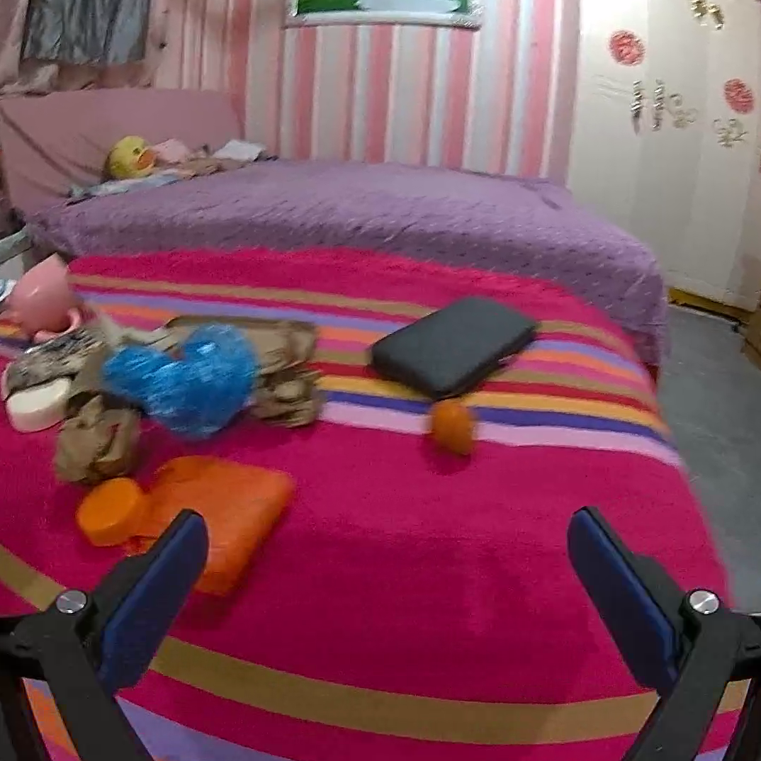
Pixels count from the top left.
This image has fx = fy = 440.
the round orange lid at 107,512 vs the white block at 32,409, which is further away The white block.
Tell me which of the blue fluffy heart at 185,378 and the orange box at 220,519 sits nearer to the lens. The orange box.
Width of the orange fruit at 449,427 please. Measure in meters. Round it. 0.03 meters.
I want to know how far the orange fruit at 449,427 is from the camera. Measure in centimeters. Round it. 25 centimeters.
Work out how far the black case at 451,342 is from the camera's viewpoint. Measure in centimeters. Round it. 34 centimeters.
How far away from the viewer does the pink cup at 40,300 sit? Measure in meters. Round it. 0.32 meters.
